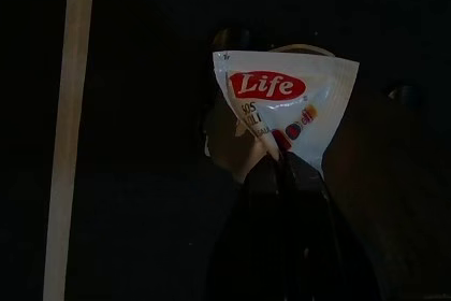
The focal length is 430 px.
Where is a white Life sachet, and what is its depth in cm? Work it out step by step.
Position in the image: (282, 106)
Opposite edges: (214, 69), (341, 118)
Size in pixels = √((341 − 214)² + (118 − 69)²) = 136 px
Real size ≈ 3.9 cm
Depth = focal length × real size ÷ size in pixels = 430 × 3.9 ÷ 136 = 12.3 cm
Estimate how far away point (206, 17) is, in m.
0.57
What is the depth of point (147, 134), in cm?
57.6
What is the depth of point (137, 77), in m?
0.56
